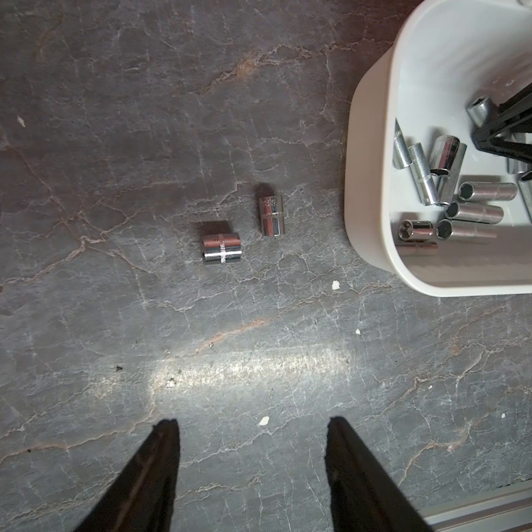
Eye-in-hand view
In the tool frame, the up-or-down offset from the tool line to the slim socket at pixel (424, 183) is 3.3 cm up.
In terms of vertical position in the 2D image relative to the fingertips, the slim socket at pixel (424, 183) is further up.
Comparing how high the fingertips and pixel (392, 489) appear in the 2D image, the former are higher.
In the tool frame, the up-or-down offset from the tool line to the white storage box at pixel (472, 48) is 12.0 cm up.
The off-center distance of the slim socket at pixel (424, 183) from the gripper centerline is 13.9 cm to the right.
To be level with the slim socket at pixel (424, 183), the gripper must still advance 18.0 cm.
